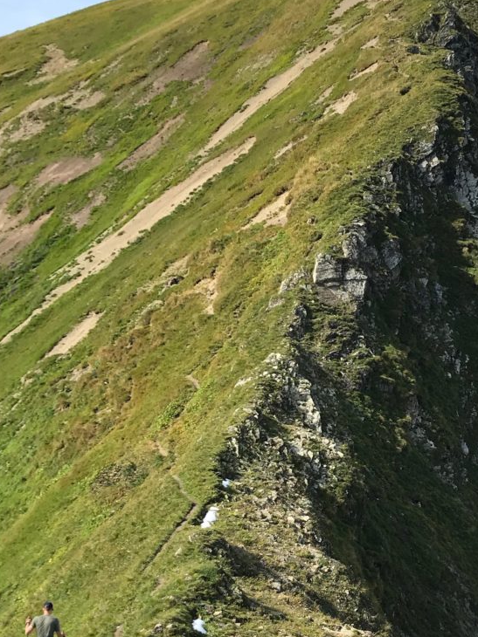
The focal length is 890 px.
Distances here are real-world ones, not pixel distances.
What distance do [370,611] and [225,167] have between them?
54808 millimetres

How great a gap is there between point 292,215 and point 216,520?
28.4 m

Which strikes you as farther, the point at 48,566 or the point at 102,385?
the point at 102,385

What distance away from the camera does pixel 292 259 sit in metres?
50.8

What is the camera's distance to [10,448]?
184 ft

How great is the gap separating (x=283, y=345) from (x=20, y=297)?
4452cm

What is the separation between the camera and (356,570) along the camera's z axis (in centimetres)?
3131

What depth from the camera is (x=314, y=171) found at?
59866mm

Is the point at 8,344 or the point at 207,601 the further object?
the point at 8,344

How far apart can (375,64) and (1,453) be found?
42.5 m

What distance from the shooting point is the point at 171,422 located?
42536 mm

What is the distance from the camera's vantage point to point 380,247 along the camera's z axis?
51.0 m

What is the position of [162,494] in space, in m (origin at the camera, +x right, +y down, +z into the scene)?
(-2.85, 6.72, 34.33)

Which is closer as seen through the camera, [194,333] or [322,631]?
[322,631]

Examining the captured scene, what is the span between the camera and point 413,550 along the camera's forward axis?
119ft

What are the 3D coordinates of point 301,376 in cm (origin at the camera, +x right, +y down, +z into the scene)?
(286, 265, 4073)

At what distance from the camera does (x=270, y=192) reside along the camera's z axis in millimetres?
62719

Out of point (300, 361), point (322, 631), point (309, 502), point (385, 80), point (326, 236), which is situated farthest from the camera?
point (385, 80)

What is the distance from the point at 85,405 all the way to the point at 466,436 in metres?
22.3

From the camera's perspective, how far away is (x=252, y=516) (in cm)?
3171

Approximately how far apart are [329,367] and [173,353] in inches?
457

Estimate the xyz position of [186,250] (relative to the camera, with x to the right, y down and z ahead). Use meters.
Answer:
(-3.60, -4.83, 64.43)

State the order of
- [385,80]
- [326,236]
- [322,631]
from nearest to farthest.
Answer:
[322,631]
[326,236]
[385,80]
